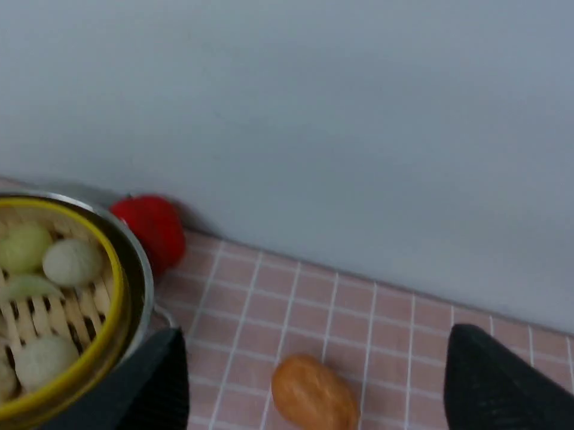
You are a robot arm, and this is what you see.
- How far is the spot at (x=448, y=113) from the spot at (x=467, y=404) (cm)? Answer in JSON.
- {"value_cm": 35.8}
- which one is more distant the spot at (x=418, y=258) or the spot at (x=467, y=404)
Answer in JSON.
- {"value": "spot at (x=418, y=258)"}
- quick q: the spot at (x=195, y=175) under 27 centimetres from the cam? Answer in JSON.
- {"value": false}
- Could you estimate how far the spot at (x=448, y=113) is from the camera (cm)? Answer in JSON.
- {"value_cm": 42.9}
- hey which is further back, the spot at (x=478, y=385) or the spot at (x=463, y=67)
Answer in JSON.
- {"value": "spot at (x=463, y=67)"}
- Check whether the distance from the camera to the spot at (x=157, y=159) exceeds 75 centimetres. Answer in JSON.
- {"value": false}
